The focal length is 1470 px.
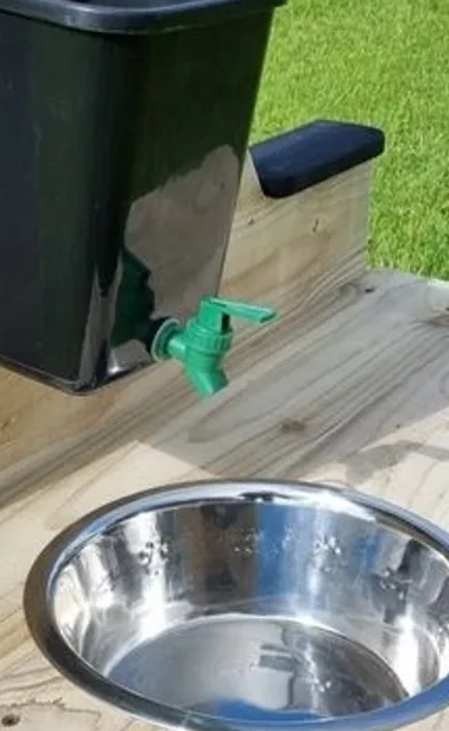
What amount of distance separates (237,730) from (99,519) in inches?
12.9

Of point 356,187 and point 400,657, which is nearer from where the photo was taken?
point 400,657

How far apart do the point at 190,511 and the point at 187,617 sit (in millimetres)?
125

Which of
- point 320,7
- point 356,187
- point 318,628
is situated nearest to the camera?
point 318,628

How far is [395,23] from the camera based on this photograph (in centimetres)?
575

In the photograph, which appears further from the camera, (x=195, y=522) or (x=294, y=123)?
(x=294, y=123)

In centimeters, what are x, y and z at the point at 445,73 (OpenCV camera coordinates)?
(75, -99, 516)

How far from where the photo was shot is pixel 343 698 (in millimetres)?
1404

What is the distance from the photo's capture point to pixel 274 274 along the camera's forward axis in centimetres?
168

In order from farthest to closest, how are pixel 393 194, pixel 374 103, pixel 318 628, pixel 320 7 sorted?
1. pixel 320 7
2. pixel 374 103
3. pixel 393 194
4. pixel 318 628

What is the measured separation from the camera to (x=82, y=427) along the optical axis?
144 centimetres

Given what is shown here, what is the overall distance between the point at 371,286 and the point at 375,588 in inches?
23.3

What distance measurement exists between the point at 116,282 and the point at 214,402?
427 millimetres

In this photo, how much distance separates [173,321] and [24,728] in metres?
0.37

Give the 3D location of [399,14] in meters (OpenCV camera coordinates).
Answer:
(0.68, -1.35, 5.89)

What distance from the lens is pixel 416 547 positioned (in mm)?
1310

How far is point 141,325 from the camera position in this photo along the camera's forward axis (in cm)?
119

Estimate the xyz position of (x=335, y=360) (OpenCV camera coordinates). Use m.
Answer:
(0.12, 0.00, 1.66)

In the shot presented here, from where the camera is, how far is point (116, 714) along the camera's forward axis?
3.38ft

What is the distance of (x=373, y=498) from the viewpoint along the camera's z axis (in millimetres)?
1359

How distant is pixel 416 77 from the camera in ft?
16.7

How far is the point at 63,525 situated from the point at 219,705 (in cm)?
26
